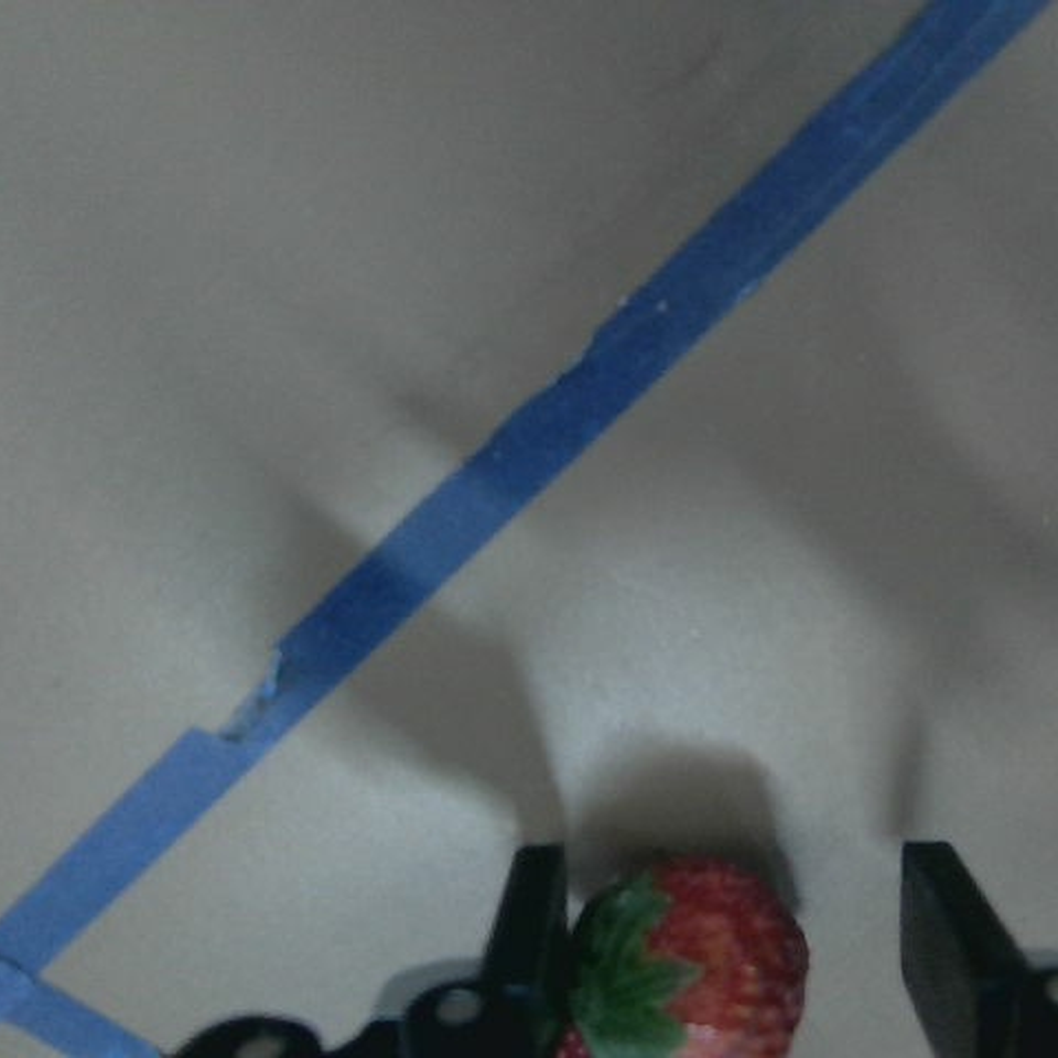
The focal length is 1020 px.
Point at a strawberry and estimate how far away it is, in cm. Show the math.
Location: (688, 953)
Edges: (576, 957), (807, 957)
Size in pixels = 807 − 576 = 231 px
Real size ≈ 3.2 cm
Depth = focal length × real size ÷ size in pixels = 1020 × 3.2 ÷ 231 = 14.1 cm
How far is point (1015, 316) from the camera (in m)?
0.130
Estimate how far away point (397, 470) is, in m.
0.127
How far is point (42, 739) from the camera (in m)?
0.135
